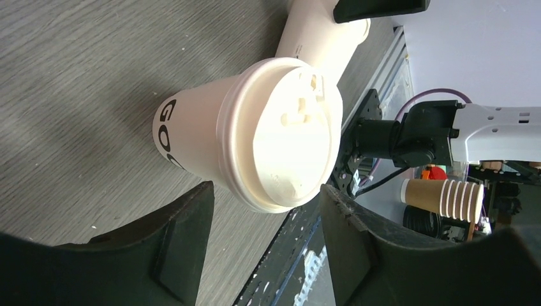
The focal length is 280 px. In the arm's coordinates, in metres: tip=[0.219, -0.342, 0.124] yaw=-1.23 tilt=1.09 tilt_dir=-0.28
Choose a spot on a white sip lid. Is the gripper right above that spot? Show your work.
White sip lid: pixel (293, 137)
Spot straight below the gripper: (265, 187)
Error right in the image ≈ 0.011 m
Error up in the image ≈ 0.027 m
Image right, in the arm's axes = (cos(yaw), sin(yaw)) = (cos(-1.23), sin(-1.23)) = (0.334, -0.942)
Image up, in the arm's axes = (-sin(yaw), cos(yaw)) = (0.942, 0.334)
Move = error right × image right + error up × image up = 0.011 × (0.334, -0.942) + 0.027 × (0.942, 0.334) = (0.029, -0.001) m
Target = tip + move = (0.219, -0.342) + (0.029, -0.001) = (0.248, -0.343) m
Distance to move = √(0.029² + (-0.001)²) = 0.029 m
Lined up (within 0.02 m)? 0.029 ≥ 0.02, so no
